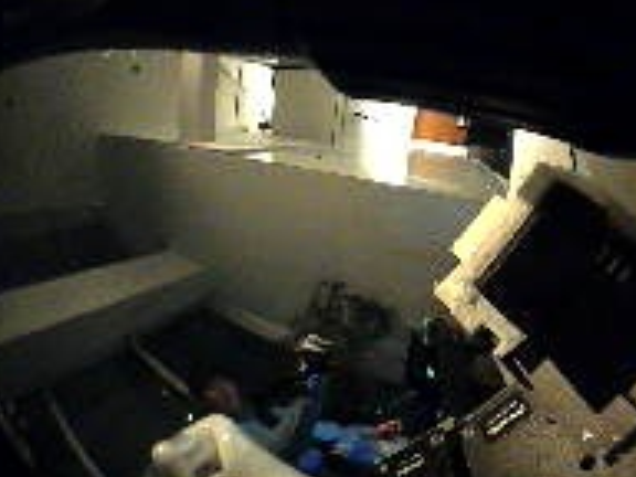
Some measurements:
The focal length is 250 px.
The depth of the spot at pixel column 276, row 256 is 245.3 centimeters.
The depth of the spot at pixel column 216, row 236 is 276.4 centimeters.
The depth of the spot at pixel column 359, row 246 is 201.0 centimeters.
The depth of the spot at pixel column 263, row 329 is 295.2 centimeters.
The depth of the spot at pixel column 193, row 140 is 258.2 centimeters.
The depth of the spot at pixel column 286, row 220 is 224.4 centimeters.
